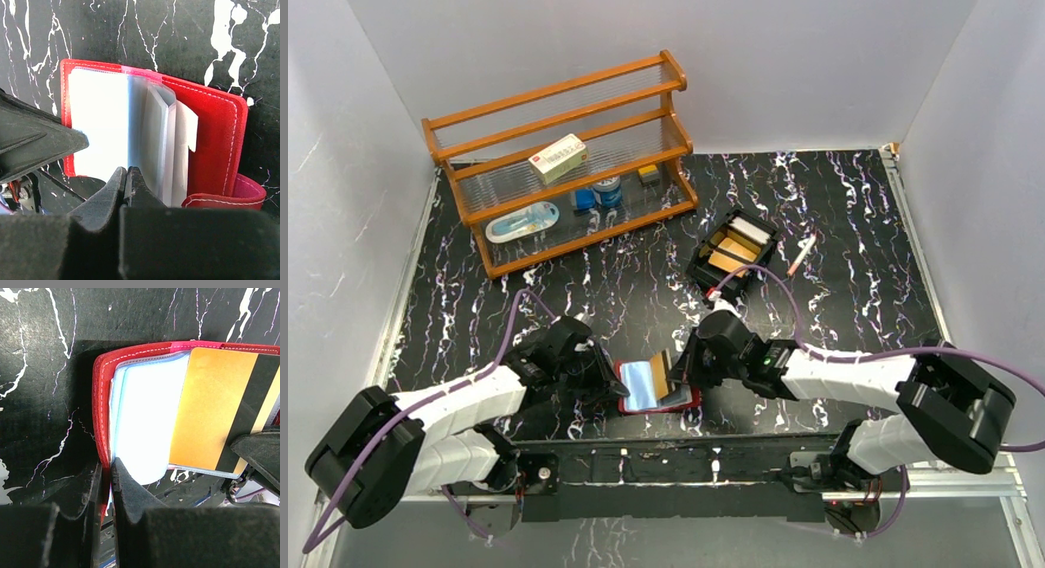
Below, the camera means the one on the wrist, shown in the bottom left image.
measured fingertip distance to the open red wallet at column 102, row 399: 5 centimetres
